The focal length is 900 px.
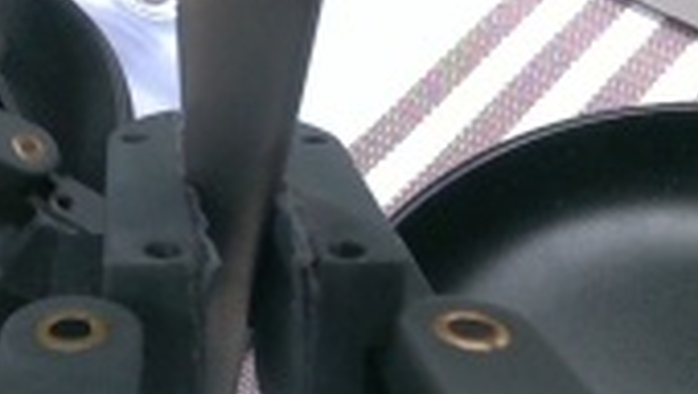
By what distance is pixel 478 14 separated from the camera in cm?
32.0

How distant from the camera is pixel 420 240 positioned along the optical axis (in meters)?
0.245

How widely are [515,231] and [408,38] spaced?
0.297 ft

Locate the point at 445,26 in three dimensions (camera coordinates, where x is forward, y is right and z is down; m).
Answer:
(0.318, 0.031, -0.059)

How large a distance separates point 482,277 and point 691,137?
6.7 centimetres

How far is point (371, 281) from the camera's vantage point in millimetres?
79

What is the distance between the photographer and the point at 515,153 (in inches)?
10.08

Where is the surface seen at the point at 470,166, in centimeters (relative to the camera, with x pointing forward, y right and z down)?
(25.3, 3.1, -0.9)

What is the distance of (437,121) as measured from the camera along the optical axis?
11.64 inches

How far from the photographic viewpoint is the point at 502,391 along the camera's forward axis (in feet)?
0.222

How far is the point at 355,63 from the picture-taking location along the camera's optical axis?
0.310 metres

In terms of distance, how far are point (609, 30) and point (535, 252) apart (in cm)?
9.7

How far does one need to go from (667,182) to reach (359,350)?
198 millimetres

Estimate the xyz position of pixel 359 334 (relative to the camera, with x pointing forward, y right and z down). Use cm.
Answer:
(8.1, 0.0, 1.2)

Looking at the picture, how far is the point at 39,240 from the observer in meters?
0.132

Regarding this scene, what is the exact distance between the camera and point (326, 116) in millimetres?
298
